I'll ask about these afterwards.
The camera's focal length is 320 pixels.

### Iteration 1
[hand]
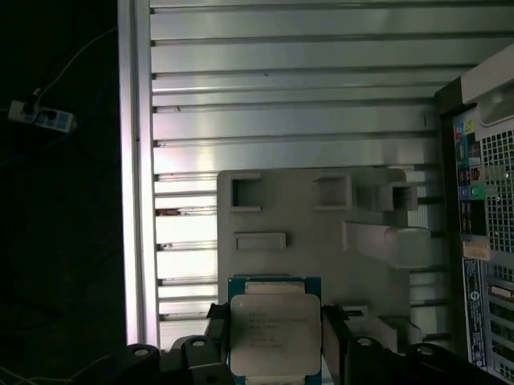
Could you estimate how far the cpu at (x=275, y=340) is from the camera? 142mm.
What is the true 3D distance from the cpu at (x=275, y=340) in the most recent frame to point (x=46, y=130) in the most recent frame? 1331mm.
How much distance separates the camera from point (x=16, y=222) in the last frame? 1151mm.

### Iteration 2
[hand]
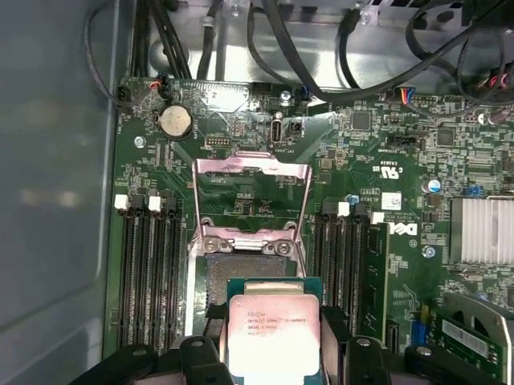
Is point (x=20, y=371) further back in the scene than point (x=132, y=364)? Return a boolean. True
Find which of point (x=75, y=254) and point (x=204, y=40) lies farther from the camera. Point (x=204, y=40).

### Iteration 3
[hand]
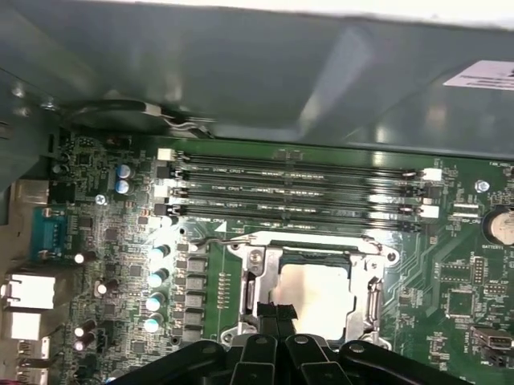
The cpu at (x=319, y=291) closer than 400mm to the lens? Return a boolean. True
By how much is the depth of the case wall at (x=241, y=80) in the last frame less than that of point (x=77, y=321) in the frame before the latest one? 72mm.
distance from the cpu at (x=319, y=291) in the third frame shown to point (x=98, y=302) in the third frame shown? 134mm.

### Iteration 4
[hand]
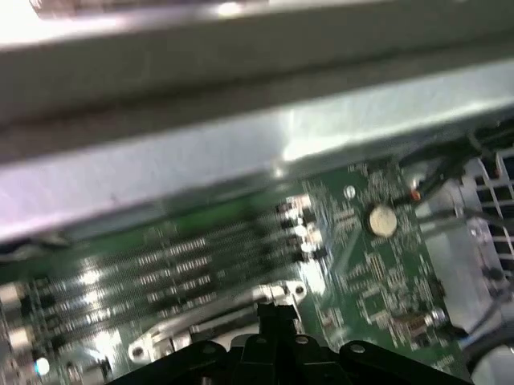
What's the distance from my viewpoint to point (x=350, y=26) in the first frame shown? 377mm.

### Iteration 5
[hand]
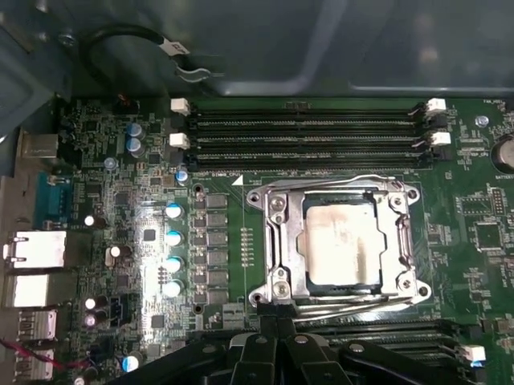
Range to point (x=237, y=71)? 179mm.

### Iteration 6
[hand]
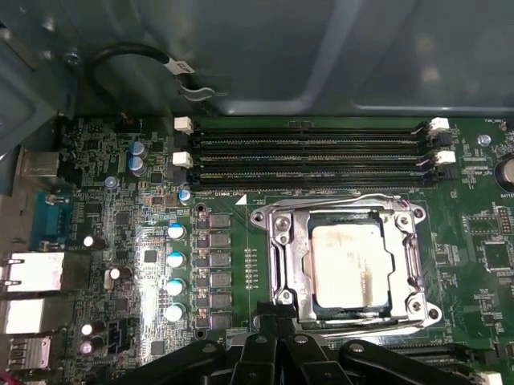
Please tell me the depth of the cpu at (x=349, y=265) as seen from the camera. 171mm.
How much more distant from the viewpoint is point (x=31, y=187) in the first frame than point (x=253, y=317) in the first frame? 1014mm.
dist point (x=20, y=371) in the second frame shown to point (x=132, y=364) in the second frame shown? 83mm.
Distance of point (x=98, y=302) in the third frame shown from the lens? 192mm.
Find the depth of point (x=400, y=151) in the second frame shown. 215mm.
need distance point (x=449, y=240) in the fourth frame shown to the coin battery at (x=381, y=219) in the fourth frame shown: 76mm.
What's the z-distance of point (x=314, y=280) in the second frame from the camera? 153mm.
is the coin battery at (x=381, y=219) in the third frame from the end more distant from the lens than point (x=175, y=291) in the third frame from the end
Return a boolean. True
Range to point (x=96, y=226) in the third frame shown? 192mm.
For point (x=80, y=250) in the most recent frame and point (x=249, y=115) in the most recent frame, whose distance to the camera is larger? Point (x=249, y=115) in the most recent frame.
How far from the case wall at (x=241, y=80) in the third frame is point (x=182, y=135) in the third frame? 93mm.
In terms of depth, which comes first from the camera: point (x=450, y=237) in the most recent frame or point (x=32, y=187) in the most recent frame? Point (x=32, y=187) in the most recent frame.
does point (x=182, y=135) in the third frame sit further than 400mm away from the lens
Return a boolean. False
